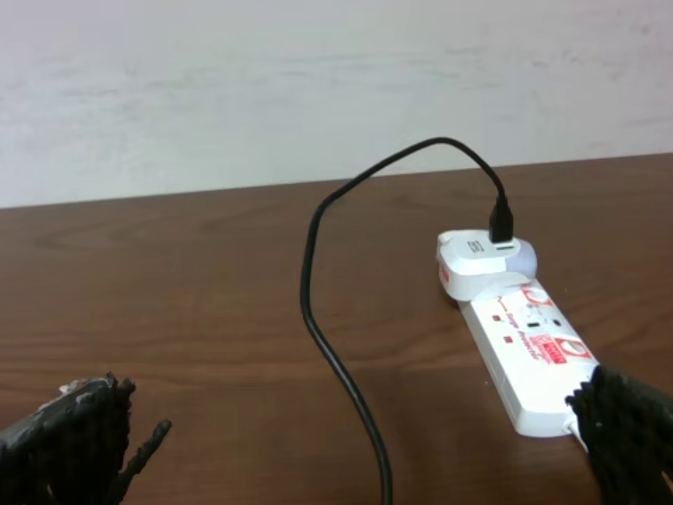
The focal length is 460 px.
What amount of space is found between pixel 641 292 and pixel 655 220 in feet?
0.460

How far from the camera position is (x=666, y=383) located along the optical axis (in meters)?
0.294

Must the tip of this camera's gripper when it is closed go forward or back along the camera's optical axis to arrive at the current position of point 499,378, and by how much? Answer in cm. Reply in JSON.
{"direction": "forward", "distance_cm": 19.7}

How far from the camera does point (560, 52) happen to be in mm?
549

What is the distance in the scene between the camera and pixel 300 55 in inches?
21.33

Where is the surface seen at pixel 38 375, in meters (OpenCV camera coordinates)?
(-0.226, 0.093, 0.346)

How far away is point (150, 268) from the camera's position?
462 millimetres

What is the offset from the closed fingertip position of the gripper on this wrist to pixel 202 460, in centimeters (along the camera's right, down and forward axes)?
(-8.1, 9.0, 17.8)

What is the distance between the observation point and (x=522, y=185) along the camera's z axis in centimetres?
55.8

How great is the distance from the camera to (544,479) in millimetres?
245

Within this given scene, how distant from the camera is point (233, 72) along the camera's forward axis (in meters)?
0.550

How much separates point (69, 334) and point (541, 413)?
365mm

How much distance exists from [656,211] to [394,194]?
288mm

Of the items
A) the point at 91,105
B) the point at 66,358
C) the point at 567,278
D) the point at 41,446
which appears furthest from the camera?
the point at 91,105

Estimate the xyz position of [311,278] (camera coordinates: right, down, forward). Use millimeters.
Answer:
(-23, 24, 425)

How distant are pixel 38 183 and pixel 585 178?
71.0cm

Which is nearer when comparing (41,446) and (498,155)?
(41,446)

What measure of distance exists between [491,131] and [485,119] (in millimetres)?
18

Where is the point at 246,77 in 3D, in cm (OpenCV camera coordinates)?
(-11.0, -21.2, 55.3)

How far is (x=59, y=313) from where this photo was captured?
1.343ft

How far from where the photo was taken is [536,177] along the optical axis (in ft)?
1.890

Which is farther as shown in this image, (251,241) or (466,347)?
(251,241)

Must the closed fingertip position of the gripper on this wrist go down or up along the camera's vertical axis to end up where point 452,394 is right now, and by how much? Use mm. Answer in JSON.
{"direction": "down", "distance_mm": 59}

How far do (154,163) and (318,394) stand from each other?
1.407 feet

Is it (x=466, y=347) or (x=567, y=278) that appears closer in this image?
(x=466, y=347)

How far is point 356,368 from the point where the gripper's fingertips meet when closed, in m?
0.236

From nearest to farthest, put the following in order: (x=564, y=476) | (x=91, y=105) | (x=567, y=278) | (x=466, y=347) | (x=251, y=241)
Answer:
1. (x=564, y=476)
2. (x=466, y=347)
3. (x=567, y=278)
4. (x=251, y=241)
5. (x=91, y=105)
